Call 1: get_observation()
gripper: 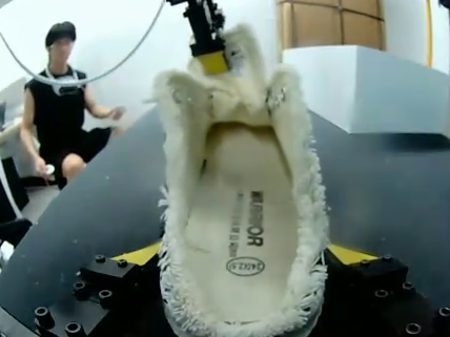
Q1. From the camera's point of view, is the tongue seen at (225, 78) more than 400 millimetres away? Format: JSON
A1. {"answer": false}

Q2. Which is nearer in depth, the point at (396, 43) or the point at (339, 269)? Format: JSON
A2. {"answer": "point at (339, 269)"}

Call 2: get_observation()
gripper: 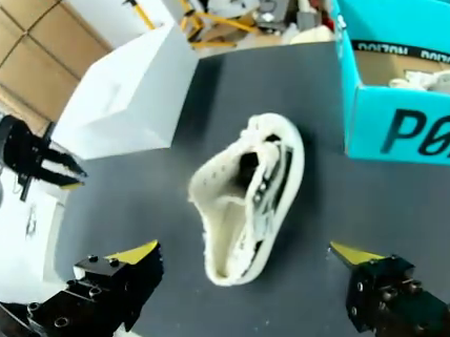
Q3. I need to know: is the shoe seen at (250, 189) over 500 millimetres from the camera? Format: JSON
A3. {"answer": false}

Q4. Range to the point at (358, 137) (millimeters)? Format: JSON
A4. {"answer_mm": 250}

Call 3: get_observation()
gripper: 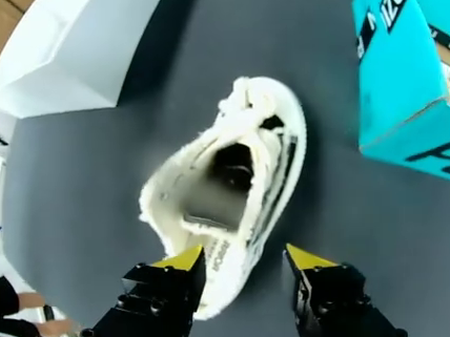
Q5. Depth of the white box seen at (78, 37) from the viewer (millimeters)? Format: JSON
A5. {"answer_mm": 197}

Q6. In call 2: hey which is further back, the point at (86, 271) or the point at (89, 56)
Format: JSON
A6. {"answer": "point at (89, 56)"}

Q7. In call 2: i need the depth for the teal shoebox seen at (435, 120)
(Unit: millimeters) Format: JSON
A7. {"answer_mm": 163}

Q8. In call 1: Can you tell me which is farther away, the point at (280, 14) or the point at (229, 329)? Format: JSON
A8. {"answer": "point at (280, 14)"}

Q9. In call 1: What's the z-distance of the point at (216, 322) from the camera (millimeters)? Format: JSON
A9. {"answer_mm": 69}

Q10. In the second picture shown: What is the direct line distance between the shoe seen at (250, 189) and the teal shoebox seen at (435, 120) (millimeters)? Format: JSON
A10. {"answer_mm": 233}

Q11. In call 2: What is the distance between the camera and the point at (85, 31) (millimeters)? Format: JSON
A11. {"answer_mm": 1116}

